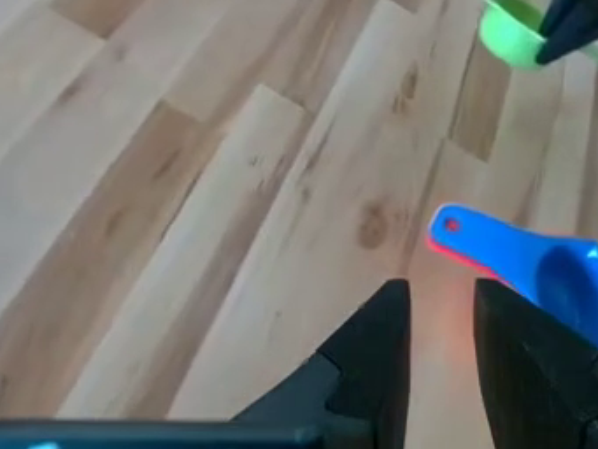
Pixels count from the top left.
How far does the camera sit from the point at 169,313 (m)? Its depth is about 0.313 m.
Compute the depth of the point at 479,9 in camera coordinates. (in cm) It's roughly 49.2 cm from the lens.
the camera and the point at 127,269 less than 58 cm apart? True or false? true
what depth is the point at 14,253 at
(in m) Roughly 0.304 m.
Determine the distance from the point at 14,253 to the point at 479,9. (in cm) Approximately 41.2 cm.
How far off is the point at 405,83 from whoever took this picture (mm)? It's roughly 429 mm from the lens.
